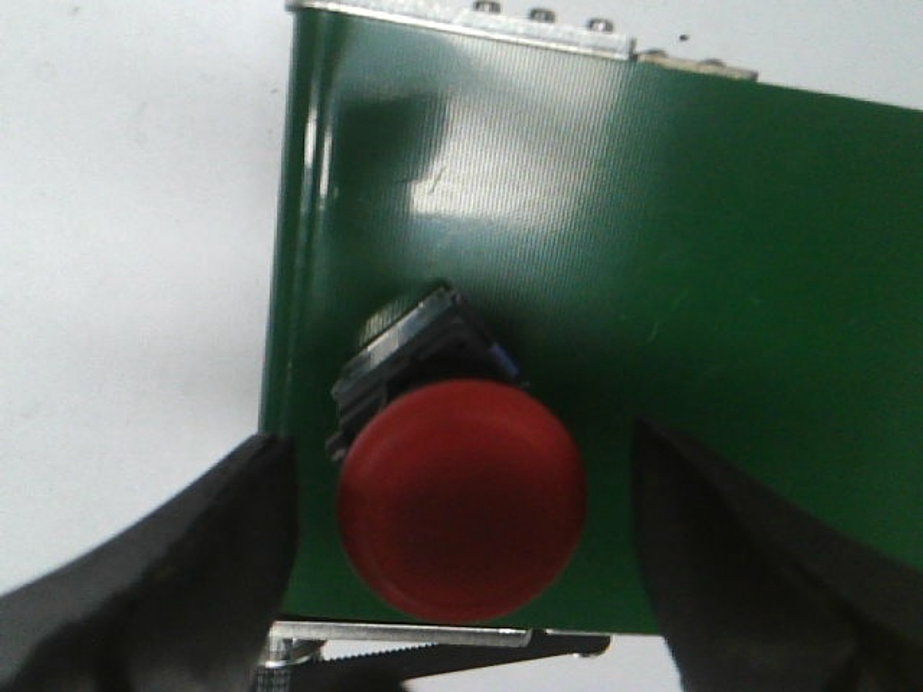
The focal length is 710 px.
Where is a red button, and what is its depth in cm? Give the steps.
Pixel: (463, 508)
Endpoints: (339, 501), (584, 501)
Apparent size = 584 - 339 = 245 px
True size ≈ 4.3 cm
Distance = focal length × true size / apparent size = 710 × 4.3 / 245 = 12.5 cm
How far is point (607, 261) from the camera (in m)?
0.18
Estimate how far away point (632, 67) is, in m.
0.17
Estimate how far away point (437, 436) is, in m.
0.12
